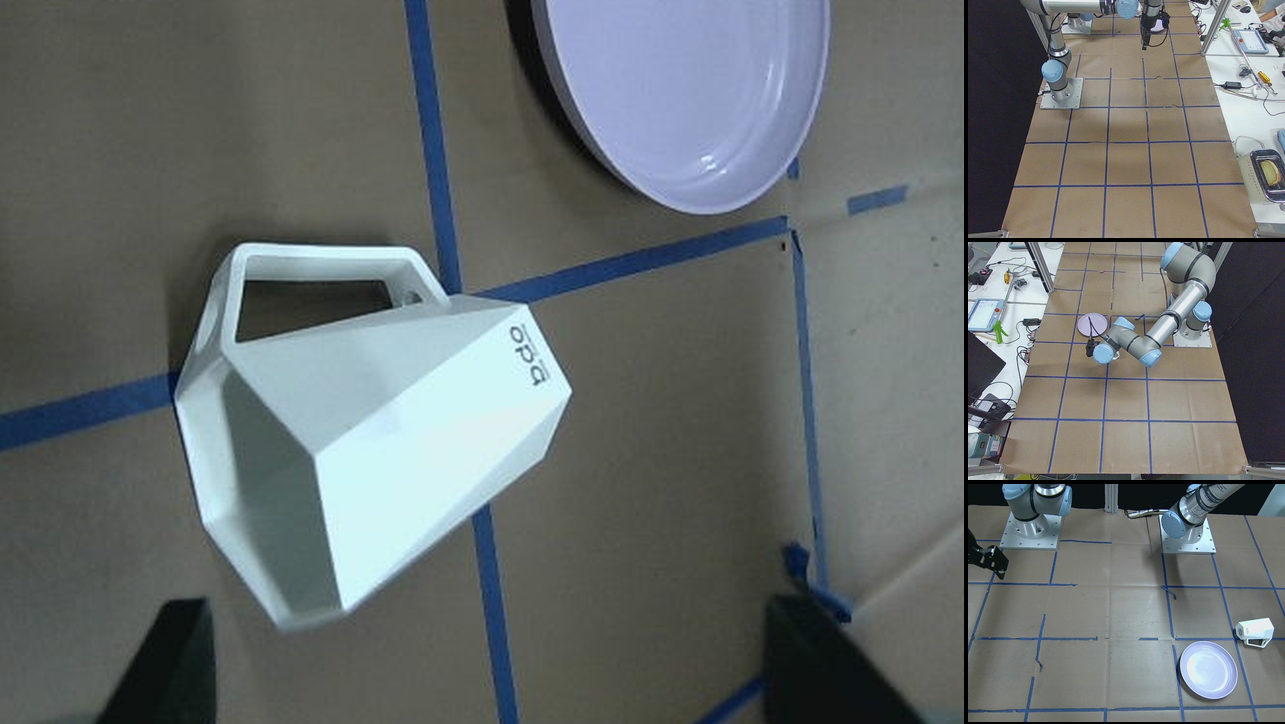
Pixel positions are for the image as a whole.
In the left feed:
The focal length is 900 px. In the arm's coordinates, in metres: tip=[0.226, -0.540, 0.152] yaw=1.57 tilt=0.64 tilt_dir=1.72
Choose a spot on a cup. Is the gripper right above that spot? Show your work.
Cup: pixel (377, 449)
Spot straight below the gripper: (205, 475)
Gap right in the image ≈ 0.028 m
Gap up in the image ≈ 0.012 m
Image right, in the arm's axes = (cos(yaw), sin(yaw)) = (cos(1.57), sin(1.57)) = (0.001, 1.000)
Image up, in the arm's axes = (-sin(yaw), cos(yaw)) = (-1.000, 0.001)
Move = gap right × image right + gap up × image up = 0.028 × (0.001, 1.000) + 0.012 × (-1.000, 0.001) = (-0.012, 0.028) m
Target = tip + move = (0.226, -0.540) + (-0.012, 0.028) = (0.214, -0.512) m
Distance to move = √((-0.012)² + 0.028²) = 0.030 m
Lined up (within 0.02 m)? 0.030 ≥ 0.02, so no
